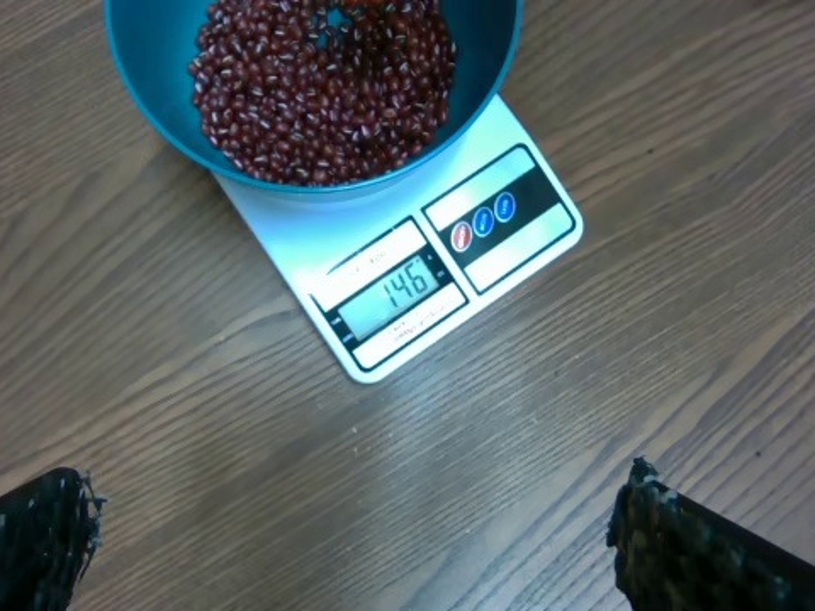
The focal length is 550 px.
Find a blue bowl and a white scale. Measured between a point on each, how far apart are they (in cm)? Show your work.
Blue bowl: at (155, 26), depth: about 24.6 cm
White scale: at (399, 257), depth: about 29.0 cm
Gap across the image: about 15.1 cm
Depth gap = 29.0 - 24.6 = 4.4 cm
Straight-line distance = sqrt(gap across the image^2 + depth gap^2) = sqrt(15.1^2 + 4.4^2) = 15.7 cm
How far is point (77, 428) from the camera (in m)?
0.30
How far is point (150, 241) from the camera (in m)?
0.31
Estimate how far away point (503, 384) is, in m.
0.30
